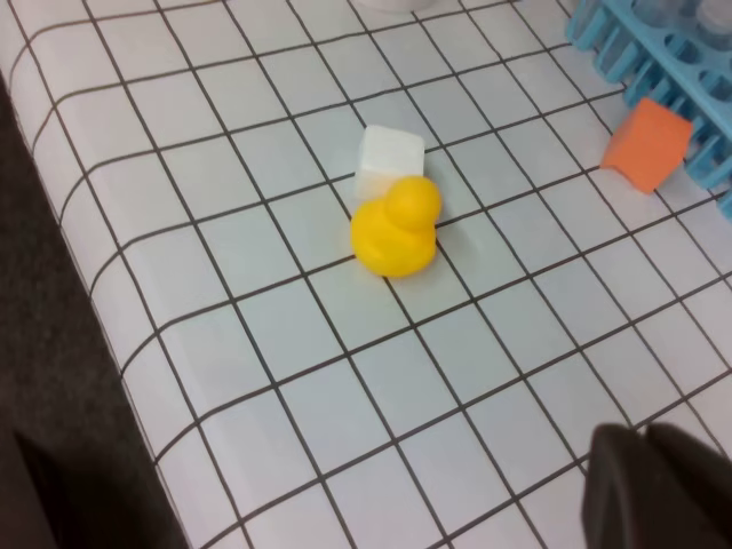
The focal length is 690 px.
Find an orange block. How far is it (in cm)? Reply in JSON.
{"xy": [646, 148], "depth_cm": 41.6}
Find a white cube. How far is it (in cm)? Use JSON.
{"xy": [392, 153], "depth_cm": 36.4}
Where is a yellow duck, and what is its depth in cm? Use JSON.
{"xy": [392, 225], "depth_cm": 34.6}
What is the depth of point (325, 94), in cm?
41.1
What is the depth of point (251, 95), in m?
0.397
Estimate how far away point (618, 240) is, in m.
0.411
